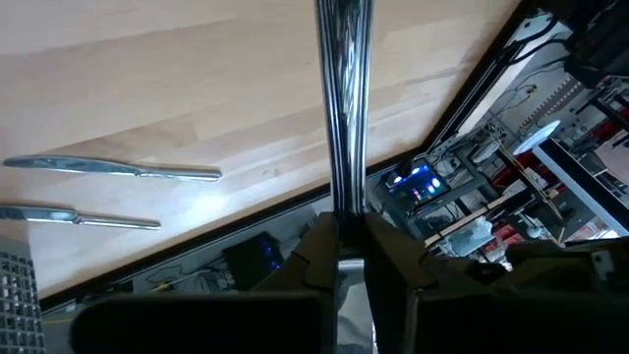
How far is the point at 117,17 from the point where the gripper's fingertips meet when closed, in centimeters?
22.5

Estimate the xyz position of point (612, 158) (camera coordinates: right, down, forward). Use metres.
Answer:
(3.499, -0.185, 3.712)

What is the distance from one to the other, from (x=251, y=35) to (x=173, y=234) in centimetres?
34.8

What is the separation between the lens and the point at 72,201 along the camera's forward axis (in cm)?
33.9

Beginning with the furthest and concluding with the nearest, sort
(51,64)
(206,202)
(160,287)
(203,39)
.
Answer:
(160,287) > (206,202) > (203,39) > (51,64)

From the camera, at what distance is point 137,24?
23.1 cm

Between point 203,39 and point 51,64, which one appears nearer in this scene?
point 51,64

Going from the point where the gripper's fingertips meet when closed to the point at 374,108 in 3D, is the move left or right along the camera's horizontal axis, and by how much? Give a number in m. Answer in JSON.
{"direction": "right", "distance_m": 0.085}

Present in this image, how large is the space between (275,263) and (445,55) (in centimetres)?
270.2

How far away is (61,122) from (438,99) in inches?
22.18

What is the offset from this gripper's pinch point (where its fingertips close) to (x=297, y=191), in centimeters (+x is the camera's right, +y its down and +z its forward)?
(-4.1, 1.2, 49.5)

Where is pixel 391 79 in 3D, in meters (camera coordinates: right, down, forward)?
(0.112, -0.137, 0.457)

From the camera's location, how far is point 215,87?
1.026 feet

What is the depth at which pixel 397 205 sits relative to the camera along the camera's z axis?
3329 mm

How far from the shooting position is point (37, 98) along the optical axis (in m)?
0.238

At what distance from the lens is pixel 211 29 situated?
264mm

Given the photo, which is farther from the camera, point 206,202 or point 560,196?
point 560,196

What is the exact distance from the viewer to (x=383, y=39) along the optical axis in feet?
1.249

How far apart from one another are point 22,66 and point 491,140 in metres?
4.381

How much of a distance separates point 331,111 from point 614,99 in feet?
17.562

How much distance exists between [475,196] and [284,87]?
386.5 centimetres

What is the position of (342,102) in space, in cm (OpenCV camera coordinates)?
(0.9, -2.2, 9.6)

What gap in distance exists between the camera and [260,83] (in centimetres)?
33.8

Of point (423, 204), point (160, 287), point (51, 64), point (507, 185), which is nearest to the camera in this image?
point (51, 64)

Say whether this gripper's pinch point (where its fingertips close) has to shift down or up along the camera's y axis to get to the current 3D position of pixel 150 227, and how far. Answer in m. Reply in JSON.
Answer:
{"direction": "down", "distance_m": 0.056}

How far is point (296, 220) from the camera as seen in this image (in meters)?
3.225

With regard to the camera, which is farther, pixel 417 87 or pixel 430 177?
pixel 430 177
